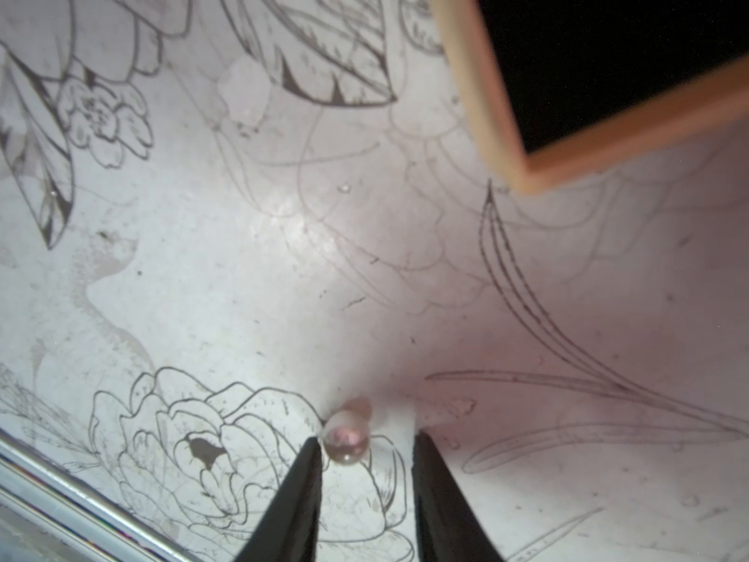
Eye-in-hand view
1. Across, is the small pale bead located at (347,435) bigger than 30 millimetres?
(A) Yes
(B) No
(B) No
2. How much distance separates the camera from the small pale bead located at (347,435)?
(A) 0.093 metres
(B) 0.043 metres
(A) 0.093 metres
